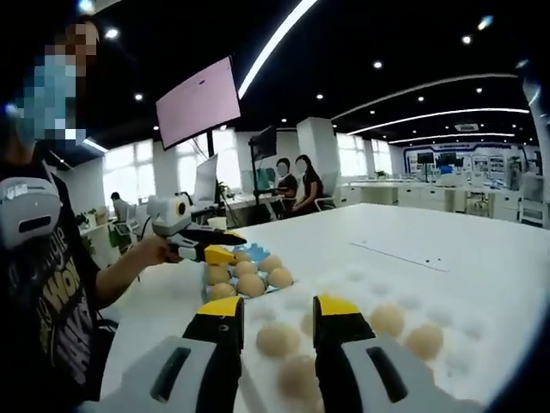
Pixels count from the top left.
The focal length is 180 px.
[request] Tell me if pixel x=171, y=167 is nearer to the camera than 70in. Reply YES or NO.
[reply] NO
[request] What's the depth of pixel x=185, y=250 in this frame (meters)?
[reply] Around 0.273m
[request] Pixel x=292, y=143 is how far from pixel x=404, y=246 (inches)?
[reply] Around 206.9in
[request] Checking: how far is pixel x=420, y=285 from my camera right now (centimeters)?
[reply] Around 22.4cm
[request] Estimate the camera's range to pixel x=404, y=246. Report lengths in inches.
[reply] Around 15.3in
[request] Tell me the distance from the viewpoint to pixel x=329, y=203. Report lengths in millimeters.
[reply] Around 2413mm
